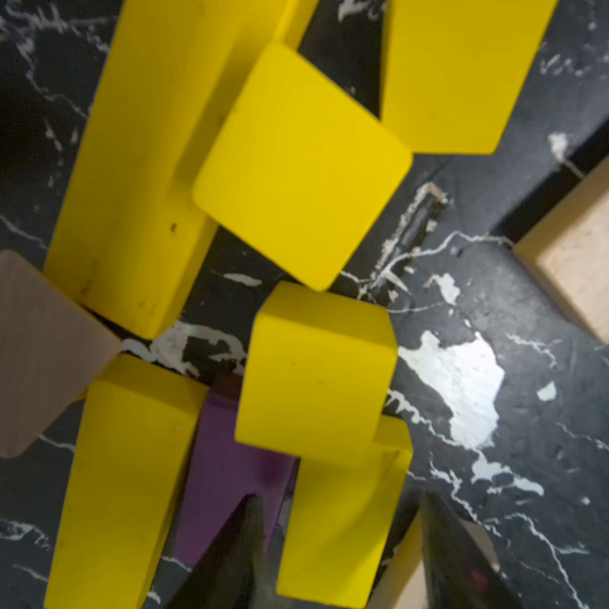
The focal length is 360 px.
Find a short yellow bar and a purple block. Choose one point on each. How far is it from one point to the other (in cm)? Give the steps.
Short yellow bar: pixel (344, 531), depth ≈ 10.6 cm
Purple block: pixel (227, 469), depth ≈ 10.1 cm
Offset across the image ≈ 3.8 cm
Depth offset = 10.6 - 10.1 = 0.5 cm
Straight-line distance = √(offset across the image² + depth offset²) = √(3.8² + 0.5²) = 3.8 cm
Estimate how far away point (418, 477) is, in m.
0.118
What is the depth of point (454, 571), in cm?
7.4
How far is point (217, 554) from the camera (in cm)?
6.9
